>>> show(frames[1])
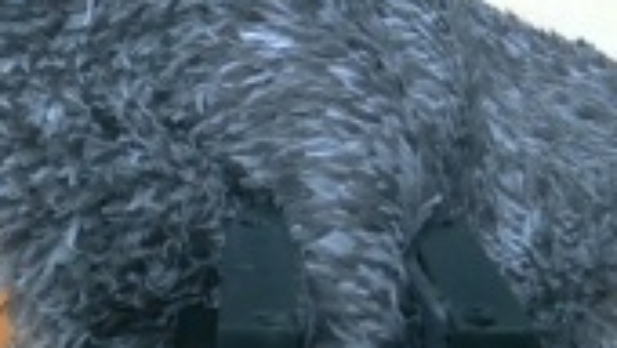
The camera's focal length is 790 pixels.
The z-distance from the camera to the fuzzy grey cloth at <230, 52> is 9.9 cm.
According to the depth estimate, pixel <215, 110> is 9.6 cm from the camera.
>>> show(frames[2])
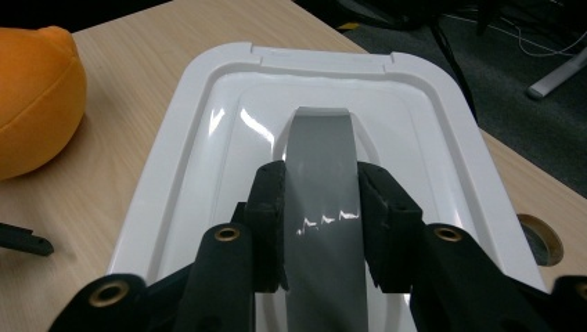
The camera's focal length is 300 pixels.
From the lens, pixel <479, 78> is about 141.0 cm away.
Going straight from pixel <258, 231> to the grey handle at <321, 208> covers 2.5 cm.
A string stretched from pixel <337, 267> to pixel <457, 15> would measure 207.2 cm.
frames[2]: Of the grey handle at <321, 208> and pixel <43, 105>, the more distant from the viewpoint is pixel <43, 105>.
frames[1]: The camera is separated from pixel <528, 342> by 7.6 cm.
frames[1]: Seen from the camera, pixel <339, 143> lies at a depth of 9.4 cm.
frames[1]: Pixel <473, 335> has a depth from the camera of 7.5 cm.
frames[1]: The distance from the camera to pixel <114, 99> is 9.5 cm.
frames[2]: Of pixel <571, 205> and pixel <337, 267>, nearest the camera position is pixel <337, 267>.
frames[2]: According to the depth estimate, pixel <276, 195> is 8.2 cm from the camera.
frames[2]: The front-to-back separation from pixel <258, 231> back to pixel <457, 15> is 163.5 cm.
